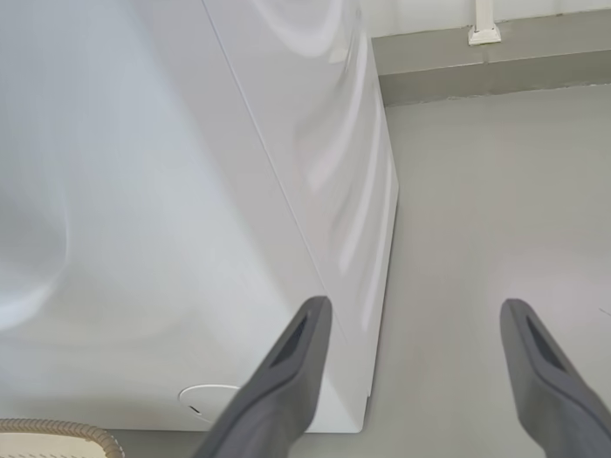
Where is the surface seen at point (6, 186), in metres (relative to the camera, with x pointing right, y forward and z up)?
(-0.164, 0.276, 0.024)

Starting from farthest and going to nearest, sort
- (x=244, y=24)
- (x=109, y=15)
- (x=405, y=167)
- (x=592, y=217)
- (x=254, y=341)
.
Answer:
(x=405, y=167), (x=592, y=217), (x=254, y=341), (x=244, y=24), (x=109, y=15)

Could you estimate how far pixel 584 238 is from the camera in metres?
0.500

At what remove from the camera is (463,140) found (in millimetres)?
715

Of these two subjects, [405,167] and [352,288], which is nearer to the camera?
[352,288]

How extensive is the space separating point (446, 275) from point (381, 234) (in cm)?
10.0

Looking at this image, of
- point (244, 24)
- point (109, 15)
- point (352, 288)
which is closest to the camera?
point (109, 15)

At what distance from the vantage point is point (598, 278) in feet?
1.490

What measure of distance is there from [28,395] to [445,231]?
0.494 metres

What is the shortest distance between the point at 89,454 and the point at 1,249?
0.180 m

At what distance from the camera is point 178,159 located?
0.714 ft

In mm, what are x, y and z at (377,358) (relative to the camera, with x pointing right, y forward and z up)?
(79, 471, -145)

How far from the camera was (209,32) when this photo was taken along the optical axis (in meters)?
0.217

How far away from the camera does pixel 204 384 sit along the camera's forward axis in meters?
0.375

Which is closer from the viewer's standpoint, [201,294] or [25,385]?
[201,294]

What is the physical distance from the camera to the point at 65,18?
183mm

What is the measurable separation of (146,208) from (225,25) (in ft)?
0.336

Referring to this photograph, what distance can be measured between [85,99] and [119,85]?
2.0cm

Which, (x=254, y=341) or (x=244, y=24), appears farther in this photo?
(x=254, y=341)

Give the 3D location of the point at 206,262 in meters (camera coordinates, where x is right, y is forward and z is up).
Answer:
(-0.056, 0.266, -0.019)

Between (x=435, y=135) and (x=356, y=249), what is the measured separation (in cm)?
41.4

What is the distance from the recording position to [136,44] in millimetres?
183

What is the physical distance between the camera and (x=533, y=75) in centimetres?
75.6
